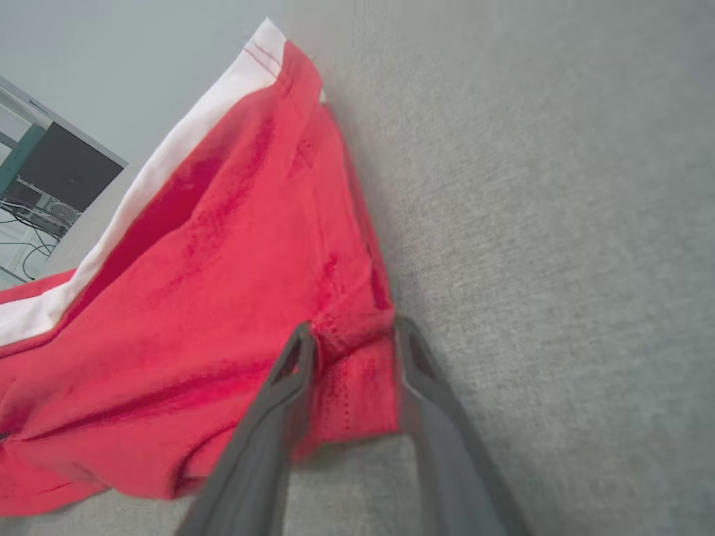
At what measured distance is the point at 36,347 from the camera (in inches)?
7.14

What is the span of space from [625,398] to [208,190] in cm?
15.6

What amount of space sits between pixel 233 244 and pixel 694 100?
0.141 metres

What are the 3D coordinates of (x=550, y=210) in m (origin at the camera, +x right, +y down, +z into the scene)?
(0.046, -0.014, 0.089)

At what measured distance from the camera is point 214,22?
25.33 inches

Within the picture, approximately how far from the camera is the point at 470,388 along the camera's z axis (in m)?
0.083

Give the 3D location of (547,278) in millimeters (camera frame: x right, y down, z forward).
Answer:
(43, 2, 84)

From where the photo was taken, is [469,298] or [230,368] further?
[230,368]

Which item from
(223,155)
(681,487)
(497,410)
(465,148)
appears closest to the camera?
(681,487)

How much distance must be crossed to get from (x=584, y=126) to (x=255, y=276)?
10.5 centimetres

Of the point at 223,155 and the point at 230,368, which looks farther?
the point at 223,155

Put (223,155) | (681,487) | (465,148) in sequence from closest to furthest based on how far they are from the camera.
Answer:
(681,487)
(465,148)
(223,155)

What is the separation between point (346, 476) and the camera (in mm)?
93

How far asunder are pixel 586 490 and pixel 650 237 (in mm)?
52

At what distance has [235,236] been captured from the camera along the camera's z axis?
0.477ft

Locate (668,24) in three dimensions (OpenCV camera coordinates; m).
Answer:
(0.076, -0.059, 0.091)

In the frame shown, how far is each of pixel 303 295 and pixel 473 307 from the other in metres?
0.051

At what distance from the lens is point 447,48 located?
0.136 m

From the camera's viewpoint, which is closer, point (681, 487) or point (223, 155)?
point (681, 487)

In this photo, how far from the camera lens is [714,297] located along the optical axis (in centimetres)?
6.6

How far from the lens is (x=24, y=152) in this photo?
124.1 cm

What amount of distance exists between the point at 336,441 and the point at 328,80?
0.161 metres

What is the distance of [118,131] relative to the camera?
2.673 feet
